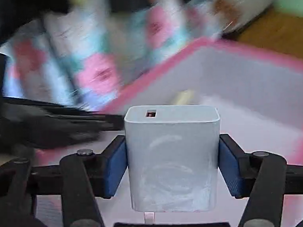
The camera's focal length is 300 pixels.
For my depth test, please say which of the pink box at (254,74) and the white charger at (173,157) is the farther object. The pink box
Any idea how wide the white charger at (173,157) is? About 3.9 centimeters
